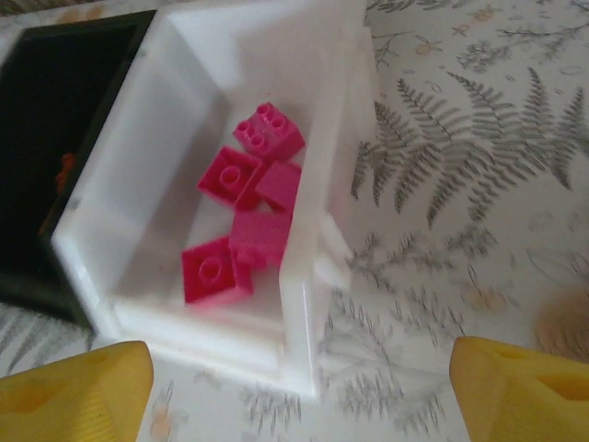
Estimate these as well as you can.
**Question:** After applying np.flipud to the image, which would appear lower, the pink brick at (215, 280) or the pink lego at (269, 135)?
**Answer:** the pink lego

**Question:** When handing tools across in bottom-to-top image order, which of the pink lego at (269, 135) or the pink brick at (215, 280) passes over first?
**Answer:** the pink brick

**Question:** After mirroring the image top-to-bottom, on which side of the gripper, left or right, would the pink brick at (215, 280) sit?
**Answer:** left

